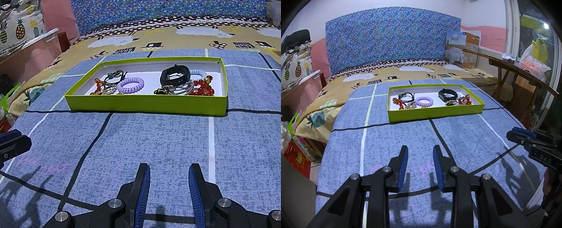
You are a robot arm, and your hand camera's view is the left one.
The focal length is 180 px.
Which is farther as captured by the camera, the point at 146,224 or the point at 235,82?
the point at 235,82

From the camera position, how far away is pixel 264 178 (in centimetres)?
14.3

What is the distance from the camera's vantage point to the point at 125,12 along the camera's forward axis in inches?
52.51

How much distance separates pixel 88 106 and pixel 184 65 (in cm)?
18.9

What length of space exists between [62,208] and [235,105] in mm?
270

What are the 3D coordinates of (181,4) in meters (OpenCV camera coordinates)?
(0.296, -0.886, 1.218)

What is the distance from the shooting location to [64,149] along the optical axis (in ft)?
0.808

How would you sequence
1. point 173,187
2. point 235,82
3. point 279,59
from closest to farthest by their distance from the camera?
point 173,187
point 235,82
point 279,59

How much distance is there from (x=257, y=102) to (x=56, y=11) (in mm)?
1775

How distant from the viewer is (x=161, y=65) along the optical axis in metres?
0.376

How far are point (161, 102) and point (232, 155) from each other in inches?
4.77

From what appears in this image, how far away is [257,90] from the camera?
0.264 metres

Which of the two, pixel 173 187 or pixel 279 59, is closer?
pixel 173 187

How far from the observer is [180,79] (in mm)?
292

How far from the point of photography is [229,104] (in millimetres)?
247

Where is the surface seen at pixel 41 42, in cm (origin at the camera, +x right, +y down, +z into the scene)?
(-67.0, -46.9, 98.9)

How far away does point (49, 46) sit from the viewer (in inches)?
42.53

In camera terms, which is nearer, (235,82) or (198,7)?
(235,82)

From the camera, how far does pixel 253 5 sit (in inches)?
41.54

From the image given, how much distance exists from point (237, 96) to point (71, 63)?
0.774m

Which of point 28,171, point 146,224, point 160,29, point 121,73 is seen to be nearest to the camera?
point 146,224

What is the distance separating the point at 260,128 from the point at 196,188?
167 mm

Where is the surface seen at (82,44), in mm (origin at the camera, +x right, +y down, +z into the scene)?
(-411, -482, 1140)
